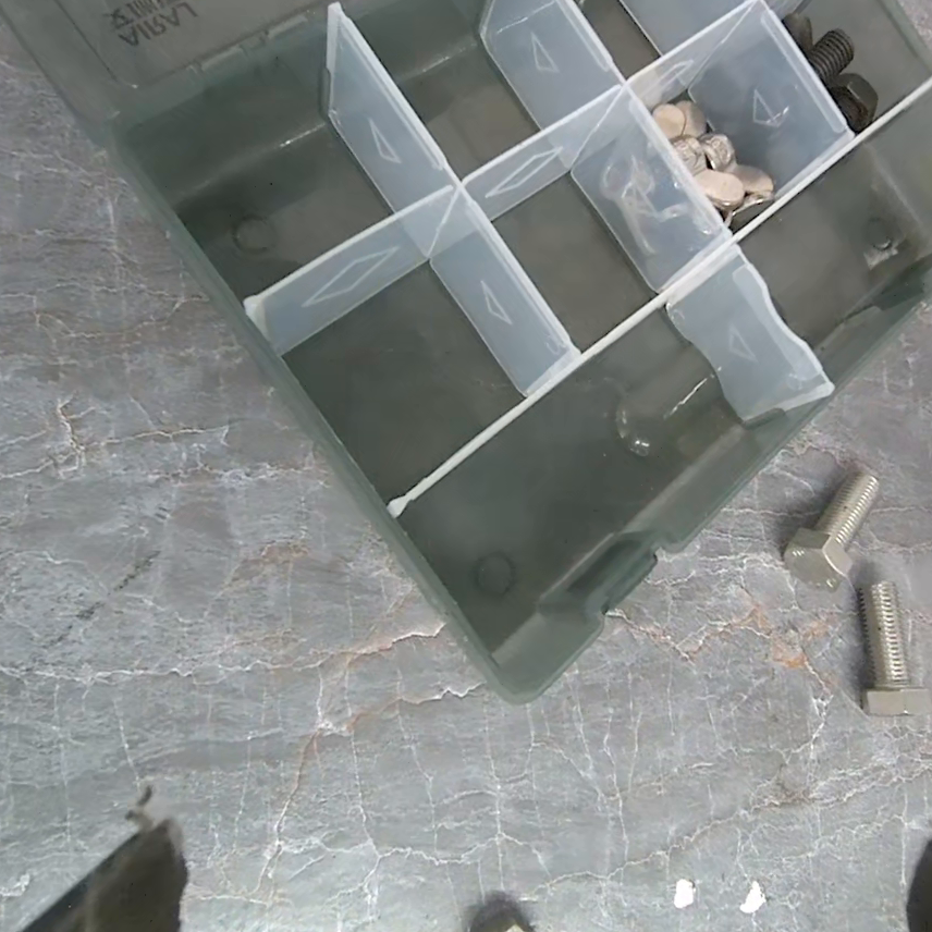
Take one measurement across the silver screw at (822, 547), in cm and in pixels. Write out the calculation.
True size ~ 4.3 cm
Edges: (811, 583), (843, 485)
Size in the image = sqrt((843 - 811)**2 + (583 - 485)**2) = 103 px
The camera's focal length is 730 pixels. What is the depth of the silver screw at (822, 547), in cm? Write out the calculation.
Depth = focal length * true size / size in the image = 730 * 4.3 / 103 = 30.5 cm
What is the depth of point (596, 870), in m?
0.260
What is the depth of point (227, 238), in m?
0.254
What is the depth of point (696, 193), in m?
0.251
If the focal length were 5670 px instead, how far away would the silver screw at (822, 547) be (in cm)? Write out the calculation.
Depth = focal length * true size / size in the image = 5670 * 4.3 / 103 = 236.7 cm
